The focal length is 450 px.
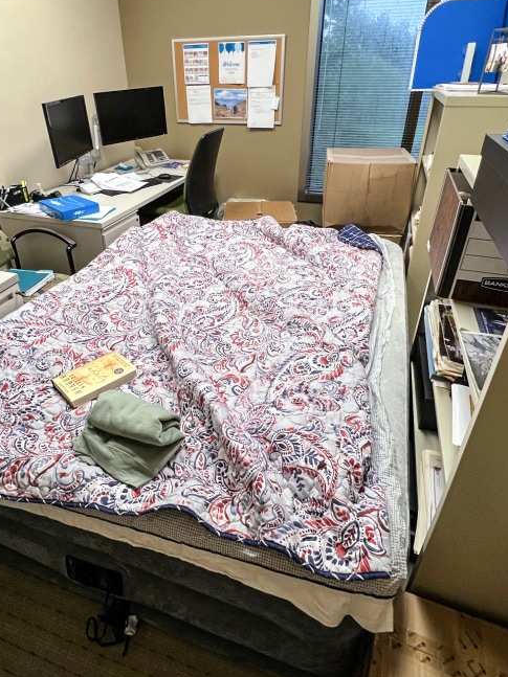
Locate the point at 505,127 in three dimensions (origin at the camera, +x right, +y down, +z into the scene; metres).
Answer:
(1.00, -0.85, 1.82)

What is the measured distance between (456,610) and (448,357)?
0.64 metres

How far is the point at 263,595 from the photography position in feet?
3.64

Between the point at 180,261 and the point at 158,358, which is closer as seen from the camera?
the point at 158,358

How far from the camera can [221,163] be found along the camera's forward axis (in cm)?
354

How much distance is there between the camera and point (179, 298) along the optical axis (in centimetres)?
176

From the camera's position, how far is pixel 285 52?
9.97 feet

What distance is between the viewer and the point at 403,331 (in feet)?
5.63

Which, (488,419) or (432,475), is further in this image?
(432,475)

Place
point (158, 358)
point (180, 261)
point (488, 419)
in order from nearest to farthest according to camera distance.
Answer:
1. point (488, 419)
2. point (158, 358)
3. point (180, 261)

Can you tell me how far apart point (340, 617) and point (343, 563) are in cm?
16

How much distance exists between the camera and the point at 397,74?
3028 millimetres

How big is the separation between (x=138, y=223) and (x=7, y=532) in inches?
74.7

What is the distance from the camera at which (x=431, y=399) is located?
1.53 meters

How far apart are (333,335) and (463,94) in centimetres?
119

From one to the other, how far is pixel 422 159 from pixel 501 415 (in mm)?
2046

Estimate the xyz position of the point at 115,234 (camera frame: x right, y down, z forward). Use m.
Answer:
(-0.79, -0.59, 2.43)

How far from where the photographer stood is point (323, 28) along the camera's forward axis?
298 cm

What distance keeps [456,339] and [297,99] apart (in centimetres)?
252

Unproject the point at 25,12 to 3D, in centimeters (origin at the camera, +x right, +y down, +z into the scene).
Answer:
(-133, -190, 239)

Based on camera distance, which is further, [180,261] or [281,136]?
[281,136]

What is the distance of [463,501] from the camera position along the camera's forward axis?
0.98 metres

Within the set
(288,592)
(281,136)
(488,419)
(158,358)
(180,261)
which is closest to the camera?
(488,419)
